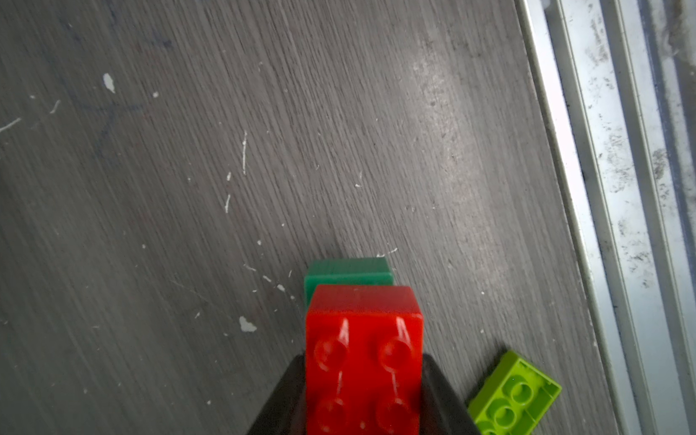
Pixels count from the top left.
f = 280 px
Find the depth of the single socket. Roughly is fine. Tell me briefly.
This photo doesn't show any single socket.
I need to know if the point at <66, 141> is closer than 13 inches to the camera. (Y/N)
Y
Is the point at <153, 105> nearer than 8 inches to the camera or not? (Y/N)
Y
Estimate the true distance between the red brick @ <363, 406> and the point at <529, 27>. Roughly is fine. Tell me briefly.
A string stretched from the red brick @ <363, 406> to the point at <529, 27> would measure 7 inches.
